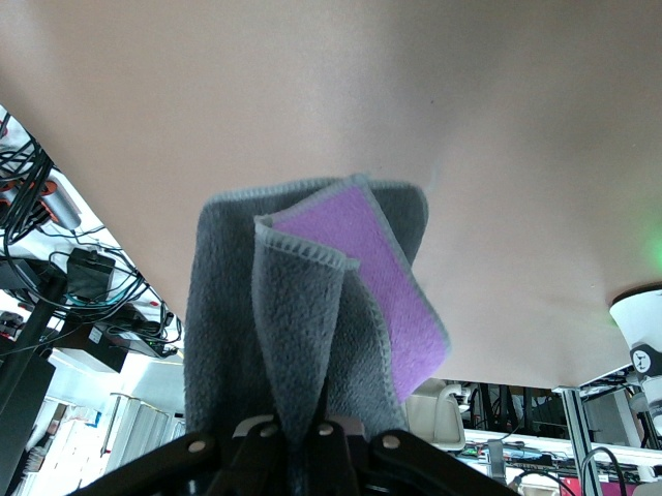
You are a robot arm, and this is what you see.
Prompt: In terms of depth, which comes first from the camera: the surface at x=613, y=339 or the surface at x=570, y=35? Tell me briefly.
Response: The surface at x=570, y=35 is the nearer one.

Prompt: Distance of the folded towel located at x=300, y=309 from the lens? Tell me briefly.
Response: Approximately 128 mm.

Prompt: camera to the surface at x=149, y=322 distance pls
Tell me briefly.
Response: The camera is 1095 mm from the surface at x=149, y=322.

